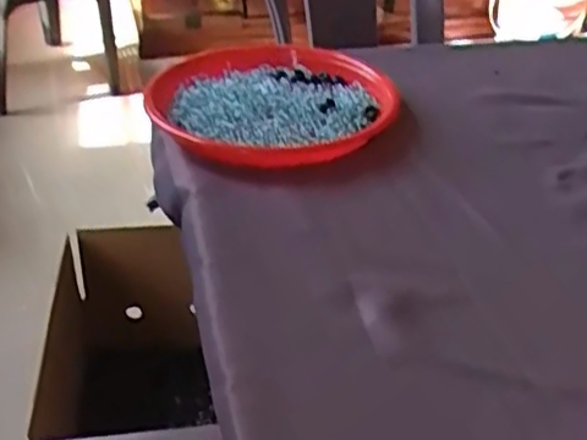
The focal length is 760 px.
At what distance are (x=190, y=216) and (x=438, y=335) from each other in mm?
245

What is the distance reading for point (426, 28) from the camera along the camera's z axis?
4.430ft

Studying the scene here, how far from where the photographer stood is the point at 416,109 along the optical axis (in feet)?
2.477

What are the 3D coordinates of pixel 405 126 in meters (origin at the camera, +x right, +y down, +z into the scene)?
(0.108, -0.090, 0.737)

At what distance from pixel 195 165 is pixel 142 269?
1.426 ft

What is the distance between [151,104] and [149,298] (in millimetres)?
353

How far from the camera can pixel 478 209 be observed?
0.657 meters

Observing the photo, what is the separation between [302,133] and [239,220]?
176mm

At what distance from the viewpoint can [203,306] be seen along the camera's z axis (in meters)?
0.552

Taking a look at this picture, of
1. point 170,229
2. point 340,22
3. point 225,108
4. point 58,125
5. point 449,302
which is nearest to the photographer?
point 449,302

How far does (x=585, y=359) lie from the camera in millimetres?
511

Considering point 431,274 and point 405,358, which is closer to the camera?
point 405,358

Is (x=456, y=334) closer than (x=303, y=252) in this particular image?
Yes

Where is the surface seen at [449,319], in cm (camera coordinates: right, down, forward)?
(11.0, 7.0, 53.7)

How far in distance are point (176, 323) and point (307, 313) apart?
2.078 feet

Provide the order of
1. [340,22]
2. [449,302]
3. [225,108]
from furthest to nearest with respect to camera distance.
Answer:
[340,22]
[225,108]
[449,302]

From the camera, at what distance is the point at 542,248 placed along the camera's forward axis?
0.615m

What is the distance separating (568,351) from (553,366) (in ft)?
0.067

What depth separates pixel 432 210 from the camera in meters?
0.651

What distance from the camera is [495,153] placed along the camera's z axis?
710 mm

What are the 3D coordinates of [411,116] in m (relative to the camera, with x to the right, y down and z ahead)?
(0.116, -0.101, 0.749)

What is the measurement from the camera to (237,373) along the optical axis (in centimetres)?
48.8

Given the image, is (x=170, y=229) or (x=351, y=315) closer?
(x=351, y=315)
